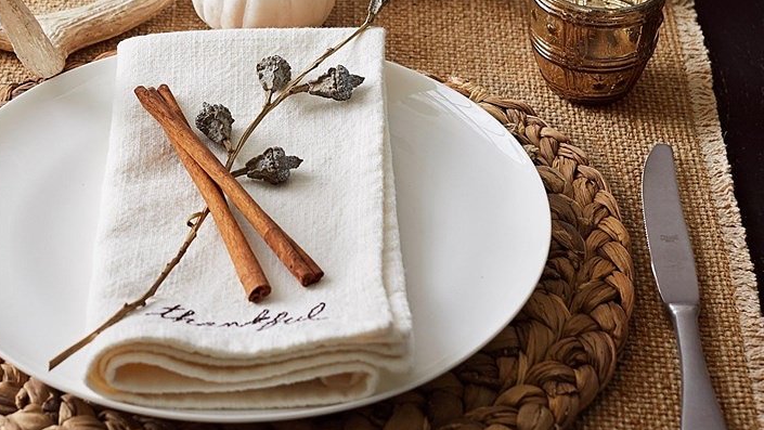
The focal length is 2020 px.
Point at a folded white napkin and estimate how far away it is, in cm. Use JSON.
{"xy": [308, 207], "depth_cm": 90.9}
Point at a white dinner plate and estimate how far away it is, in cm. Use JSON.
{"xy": [56, 200], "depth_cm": 94.4}
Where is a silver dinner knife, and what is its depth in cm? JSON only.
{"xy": [684, 312], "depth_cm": 92.4}
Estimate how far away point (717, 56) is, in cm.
112.2
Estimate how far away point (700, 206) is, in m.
1.006
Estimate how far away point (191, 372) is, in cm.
83.5
